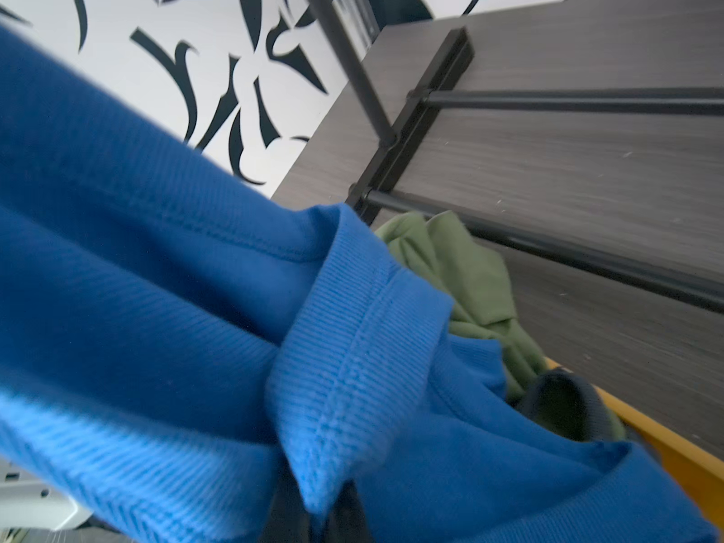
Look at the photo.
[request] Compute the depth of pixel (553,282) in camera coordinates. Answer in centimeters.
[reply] 30.4 centimeters
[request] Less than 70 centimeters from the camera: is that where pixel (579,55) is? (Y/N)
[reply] Y
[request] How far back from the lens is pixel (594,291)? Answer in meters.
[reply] 0.288 meters
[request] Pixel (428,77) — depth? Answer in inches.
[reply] 17.5 inches
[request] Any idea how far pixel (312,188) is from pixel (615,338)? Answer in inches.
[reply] 16.9 inches
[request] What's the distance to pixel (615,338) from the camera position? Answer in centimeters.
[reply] 26.9 centimeters
